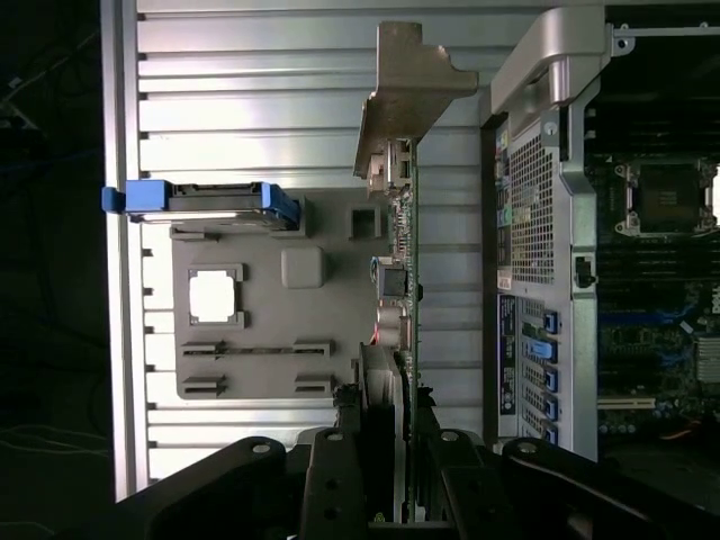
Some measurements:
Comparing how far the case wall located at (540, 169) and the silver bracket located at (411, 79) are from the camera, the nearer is the silver bracket.
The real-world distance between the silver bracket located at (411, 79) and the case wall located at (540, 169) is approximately 0.249 m.
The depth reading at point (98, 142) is 1.292 m.
